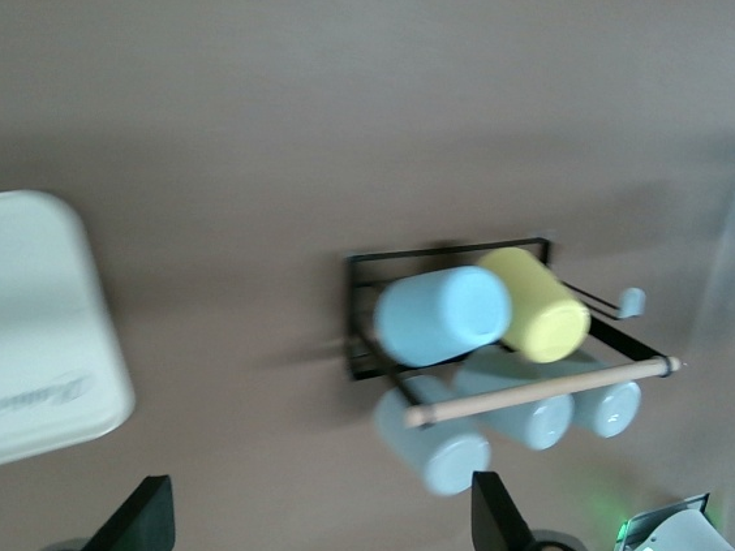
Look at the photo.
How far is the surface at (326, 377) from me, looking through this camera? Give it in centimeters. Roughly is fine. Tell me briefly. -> The camera sees the surface at (326, 377) at a depth of 52 cm.
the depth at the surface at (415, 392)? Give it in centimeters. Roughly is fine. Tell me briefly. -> In this image, the depth of the surface at (415, 392) is roughly 36 cm.
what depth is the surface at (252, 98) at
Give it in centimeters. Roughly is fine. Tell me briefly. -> In camera coordinates, the surface at (252, 98) has a depth of 41 cm.
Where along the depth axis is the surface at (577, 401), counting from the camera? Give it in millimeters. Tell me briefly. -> From the viewpoint of this photo, the surface at (577, 401) is 438 mm away.
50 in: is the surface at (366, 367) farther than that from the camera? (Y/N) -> N
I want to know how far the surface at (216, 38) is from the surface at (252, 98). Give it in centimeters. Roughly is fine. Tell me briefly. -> The distance of the surface at (216, 38) from the surface at (252, 98) is about 5 cm.
